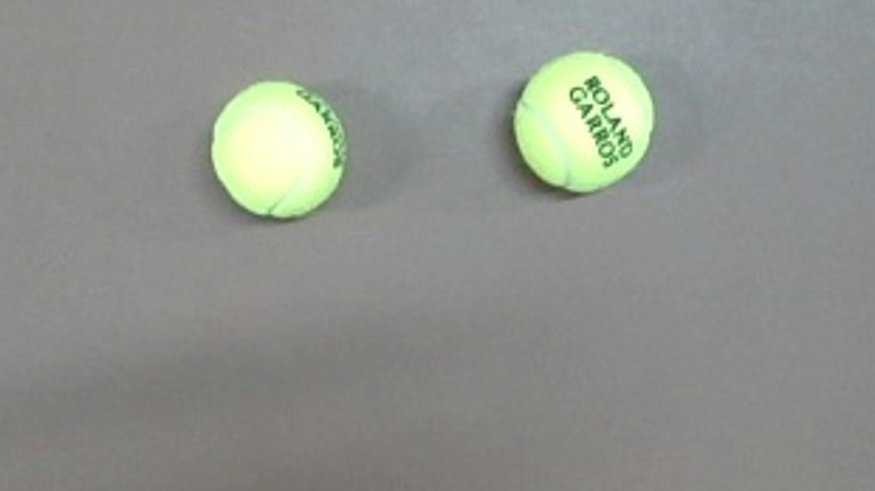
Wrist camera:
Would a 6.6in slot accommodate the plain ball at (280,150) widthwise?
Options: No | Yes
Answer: Yes
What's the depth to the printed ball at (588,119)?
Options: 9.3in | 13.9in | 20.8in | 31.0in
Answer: 20.8in
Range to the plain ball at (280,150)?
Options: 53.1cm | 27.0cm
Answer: 53.1cm
